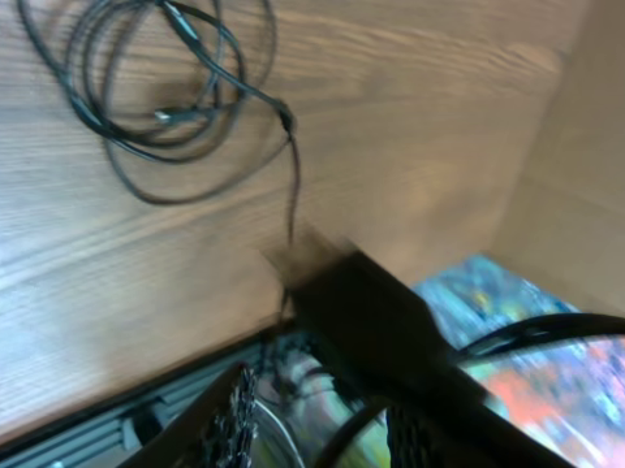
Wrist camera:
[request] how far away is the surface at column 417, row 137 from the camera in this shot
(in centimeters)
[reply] The depth of the surface at column 417, row 137 is 57.0 centimeters.
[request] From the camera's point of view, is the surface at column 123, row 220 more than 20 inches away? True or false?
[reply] false
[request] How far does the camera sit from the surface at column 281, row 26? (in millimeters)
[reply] The camera sees the surface at column 281, row 26 at a depth of 362 millimeters.
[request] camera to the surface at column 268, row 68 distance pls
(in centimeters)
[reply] The surface at column 268, row 68 lies at roughly 37.4 centimeters from the camera.
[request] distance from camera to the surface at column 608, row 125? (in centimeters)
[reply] The camera sees the surface at column 608, row 125 at a depth of 74.2 centimeters.
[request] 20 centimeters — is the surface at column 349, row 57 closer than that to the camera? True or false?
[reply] false
